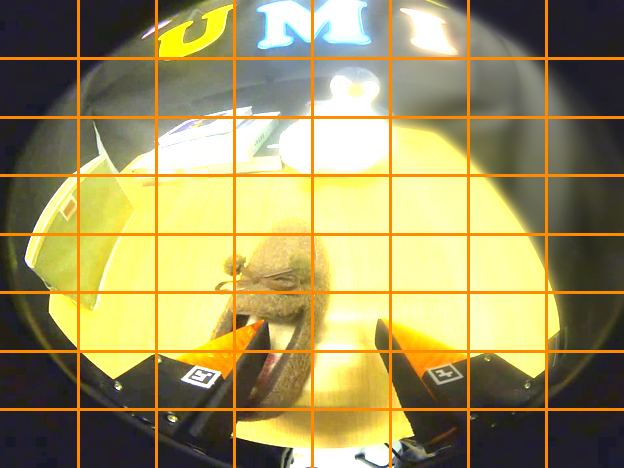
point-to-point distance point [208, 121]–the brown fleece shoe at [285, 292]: 0.528 m.
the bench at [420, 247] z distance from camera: 0.258 m.
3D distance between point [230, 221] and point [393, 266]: 0.242 m.
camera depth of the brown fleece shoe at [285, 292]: 0.160 m.
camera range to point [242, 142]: 0.350 m.
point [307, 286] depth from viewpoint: 0.172 m.
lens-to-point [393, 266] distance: 0.242 m.
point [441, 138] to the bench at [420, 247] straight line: 0.500 m.
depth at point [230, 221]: 0.308 m.
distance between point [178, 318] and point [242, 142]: 0.348 m.
